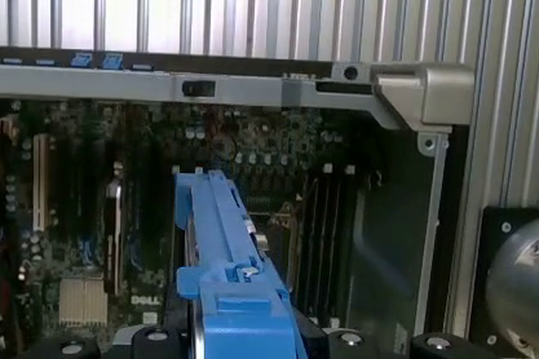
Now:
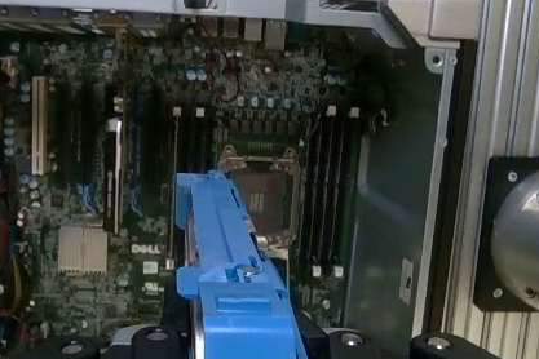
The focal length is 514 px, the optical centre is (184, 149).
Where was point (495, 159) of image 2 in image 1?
[489, 210]
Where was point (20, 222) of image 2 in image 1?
[21, 276]
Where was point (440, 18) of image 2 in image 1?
[432, 104]
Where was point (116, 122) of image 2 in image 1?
[116, 187]
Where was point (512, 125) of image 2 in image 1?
[506, 175]
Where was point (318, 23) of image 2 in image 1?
[313, 106]
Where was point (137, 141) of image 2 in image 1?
[136, 197]
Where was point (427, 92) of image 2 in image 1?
[420, 166]
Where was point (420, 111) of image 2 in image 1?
[414, 184]
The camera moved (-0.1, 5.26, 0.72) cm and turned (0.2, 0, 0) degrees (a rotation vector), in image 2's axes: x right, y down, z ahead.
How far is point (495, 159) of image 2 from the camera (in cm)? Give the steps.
In image 1: (489, 210)
Lens distortion: small
Corrected for the turn = (489, 210) rotated by (-0.2, 0, 0) degrees = (489, 212)
Parallax in y = 212 - 159 = 53 px
Pixels from centre = 212 - 149 = 63 px
Depth = (focal length * move down - pixels from centre * move ahead) / parallax = (514 * 5.26 - 63 * 0.72) / 53 = (2703.64 - 45.36) / 53 = 2658.28 / 53 = 50.2 cm
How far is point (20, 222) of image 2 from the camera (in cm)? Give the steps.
In image 1: (21, 276)
Lens distortion: small
Corrected for the turn = (21, 276) rotated by (-0.2, 0, 0) degrees = (21, 278)
Parallax in y = 278 - 222 = 56 px
Pixels from centre = 278 - 149 = 129 px
Depth = (focal length * move down - pixels from centre * move ahead) / parallax = (514 * 5.26 - 129 * 0.72) / 56 = (2703.64 - 92.88) / 56 = 2610.76 / 56 = 46.6 cm
